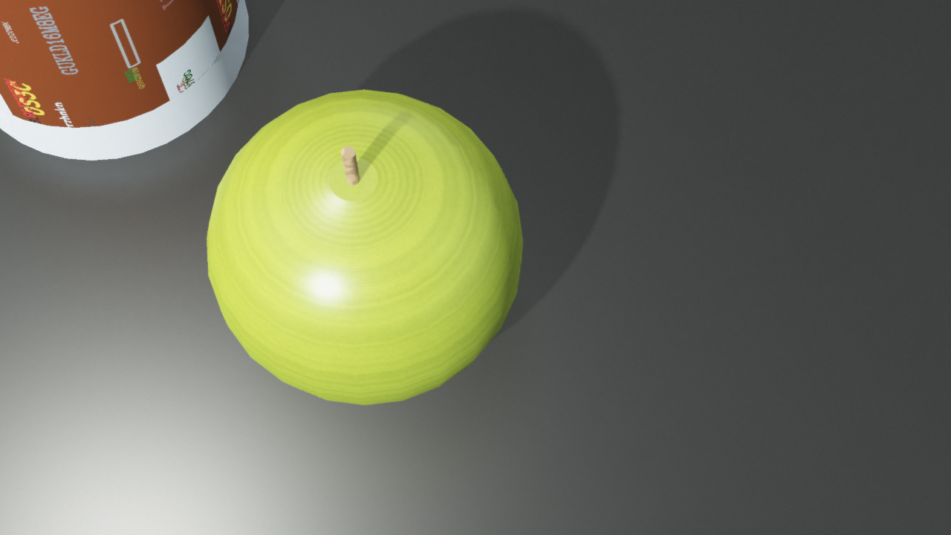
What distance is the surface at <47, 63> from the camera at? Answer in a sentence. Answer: That's 11.7 in.
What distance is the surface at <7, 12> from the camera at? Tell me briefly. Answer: Roughly 11.1 in.
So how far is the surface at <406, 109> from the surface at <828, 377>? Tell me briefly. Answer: Looks like 4.3 in.
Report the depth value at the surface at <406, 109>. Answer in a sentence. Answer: I'd say 11.0 in.
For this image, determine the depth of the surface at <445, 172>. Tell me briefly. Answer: Maybe 10.7 in.
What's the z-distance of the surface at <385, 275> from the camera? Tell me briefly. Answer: 10.4 in.
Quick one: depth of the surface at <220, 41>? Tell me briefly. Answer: 12.9 in from the camera.
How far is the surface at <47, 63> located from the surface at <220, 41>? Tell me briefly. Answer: ~1.7 in
